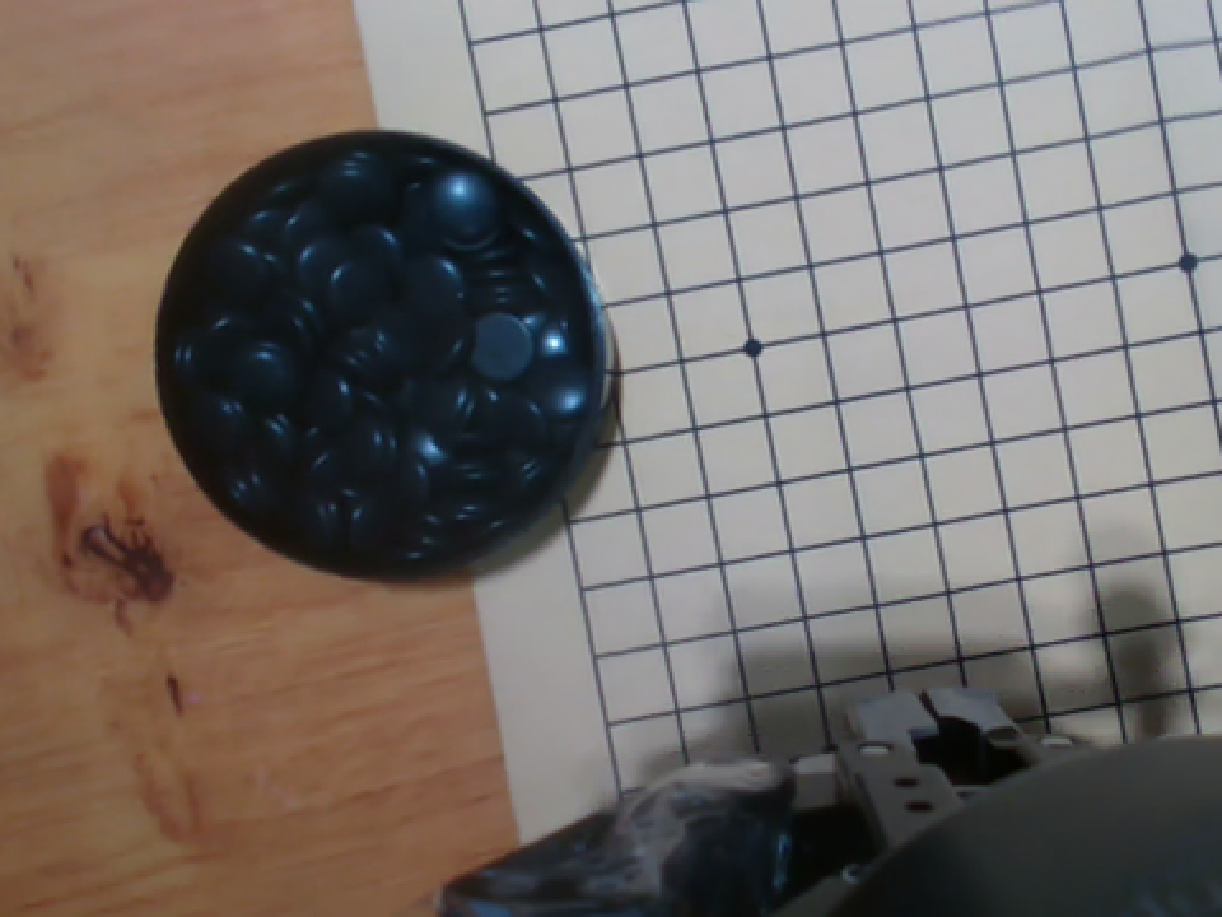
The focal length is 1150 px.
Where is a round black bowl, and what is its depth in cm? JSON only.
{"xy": [383, 347], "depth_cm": 34.1}
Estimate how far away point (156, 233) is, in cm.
37.9
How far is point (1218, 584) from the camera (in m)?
0.374
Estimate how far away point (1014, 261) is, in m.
0.372
